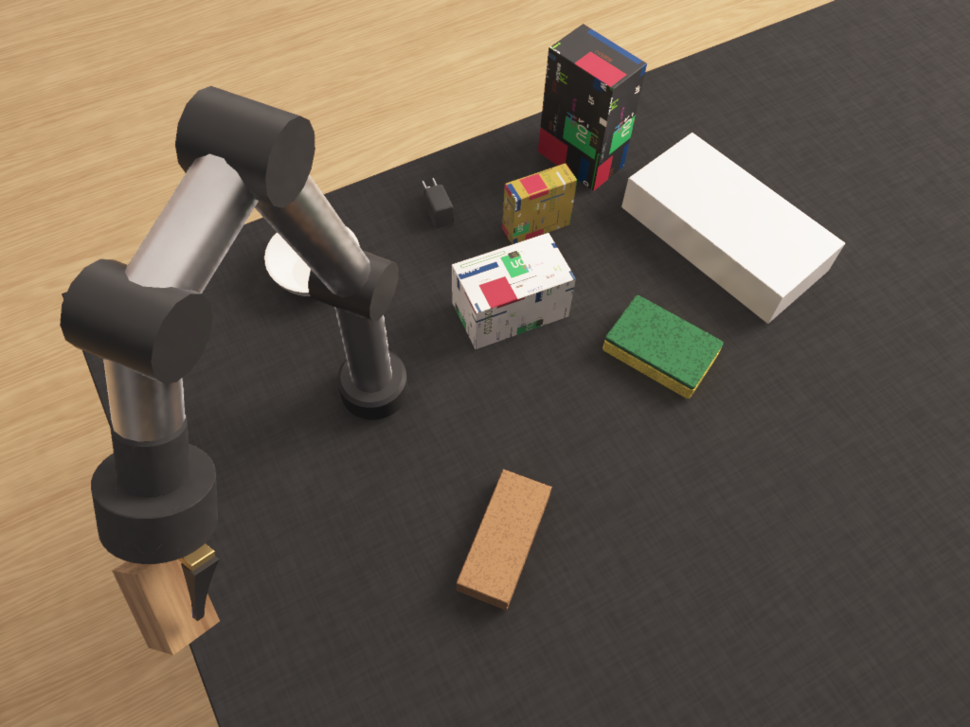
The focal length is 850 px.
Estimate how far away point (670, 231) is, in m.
0.98
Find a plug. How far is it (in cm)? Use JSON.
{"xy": [439, 205], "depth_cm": 97.9}
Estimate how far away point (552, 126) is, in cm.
101.6
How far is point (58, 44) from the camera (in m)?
2.49
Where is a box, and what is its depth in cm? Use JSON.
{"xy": [511, 290], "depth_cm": 87.4}
